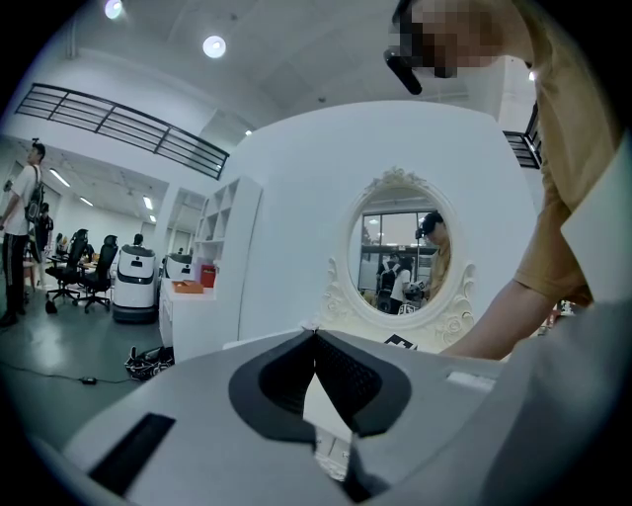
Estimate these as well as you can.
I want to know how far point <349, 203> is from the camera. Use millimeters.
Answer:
The depth is 826 mm.
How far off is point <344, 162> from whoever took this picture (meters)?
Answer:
Estimated at 0.901 m.
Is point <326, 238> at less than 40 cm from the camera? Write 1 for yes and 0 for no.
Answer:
0
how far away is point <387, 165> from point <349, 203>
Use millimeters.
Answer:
Just about 310 mm.
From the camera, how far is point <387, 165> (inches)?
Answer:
About 28.2 in from the camera.
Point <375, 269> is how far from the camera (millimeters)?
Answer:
About 673 mm from the camera.
